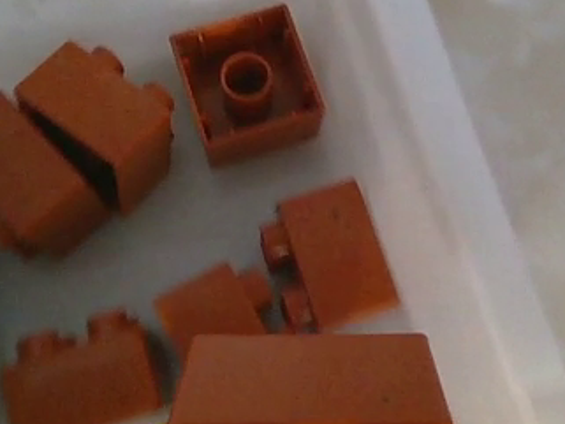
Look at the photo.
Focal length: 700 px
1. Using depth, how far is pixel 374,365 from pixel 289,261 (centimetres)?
8.0 cm
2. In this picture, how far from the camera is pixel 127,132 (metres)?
0.162 m
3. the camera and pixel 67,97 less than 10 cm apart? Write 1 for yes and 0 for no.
0
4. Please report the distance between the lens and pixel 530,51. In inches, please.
8.1 in
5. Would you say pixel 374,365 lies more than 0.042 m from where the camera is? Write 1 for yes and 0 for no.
1
